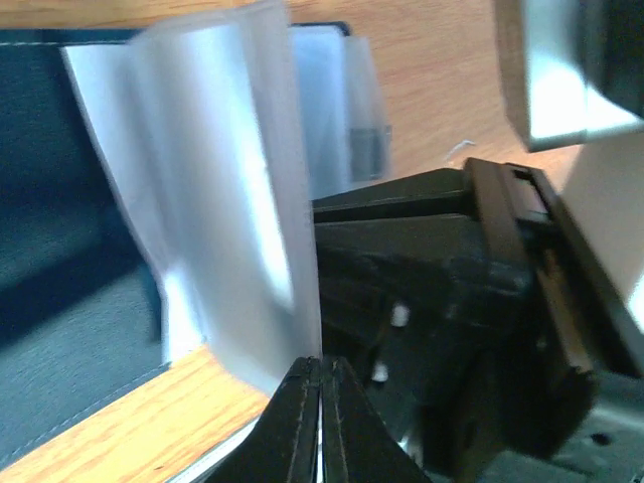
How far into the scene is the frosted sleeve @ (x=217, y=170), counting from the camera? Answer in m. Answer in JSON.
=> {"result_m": 0.110}
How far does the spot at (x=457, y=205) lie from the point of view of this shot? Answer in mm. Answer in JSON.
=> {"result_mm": 109}
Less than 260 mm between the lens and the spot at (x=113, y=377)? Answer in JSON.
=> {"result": true}
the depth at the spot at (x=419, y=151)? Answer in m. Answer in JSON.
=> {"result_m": 0.206}
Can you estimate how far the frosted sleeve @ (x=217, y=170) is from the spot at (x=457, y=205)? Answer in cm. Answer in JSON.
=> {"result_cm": 6.7}
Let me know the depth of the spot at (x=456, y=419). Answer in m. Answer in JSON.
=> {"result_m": 0.093}
